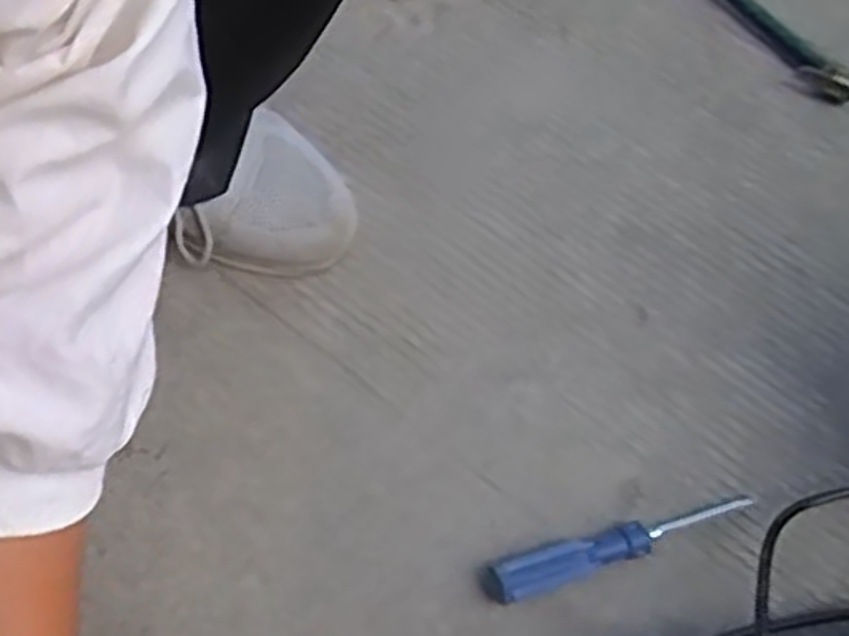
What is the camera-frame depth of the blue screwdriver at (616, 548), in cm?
51.4
